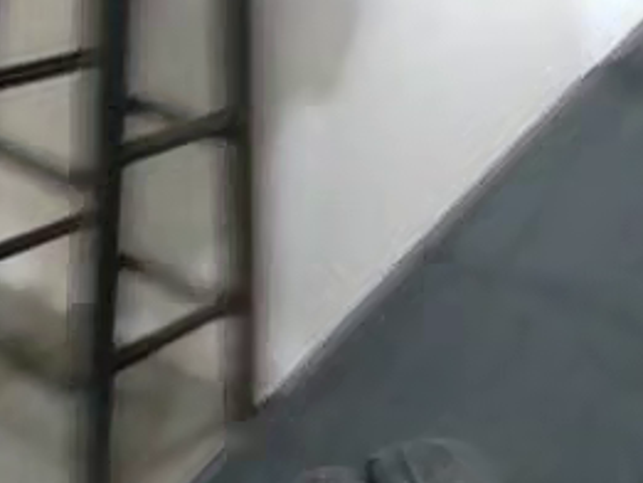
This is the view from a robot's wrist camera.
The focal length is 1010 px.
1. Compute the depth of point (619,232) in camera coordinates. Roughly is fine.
290 millimetres.
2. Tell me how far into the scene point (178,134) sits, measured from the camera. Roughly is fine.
917 millimetres.
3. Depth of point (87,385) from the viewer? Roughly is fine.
898 millimetres.
